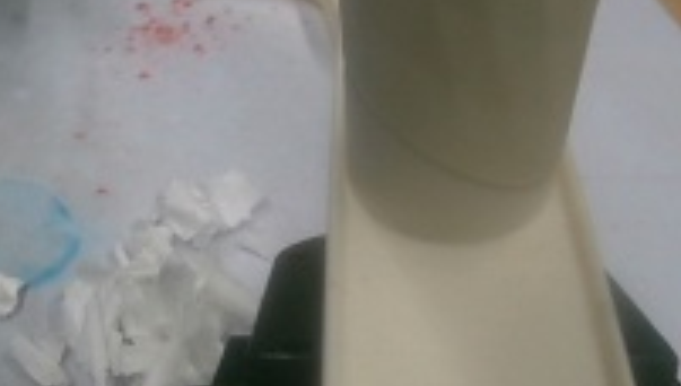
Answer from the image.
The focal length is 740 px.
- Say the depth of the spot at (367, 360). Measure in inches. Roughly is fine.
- 3 in
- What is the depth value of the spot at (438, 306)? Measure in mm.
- 84 mm
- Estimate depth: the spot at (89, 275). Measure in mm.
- 232 mm
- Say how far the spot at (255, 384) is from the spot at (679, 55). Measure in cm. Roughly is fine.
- 43 cm
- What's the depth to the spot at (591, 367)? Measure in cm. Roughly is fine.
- 8 cm
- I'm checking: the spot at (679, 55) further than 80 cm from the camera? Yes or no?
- no
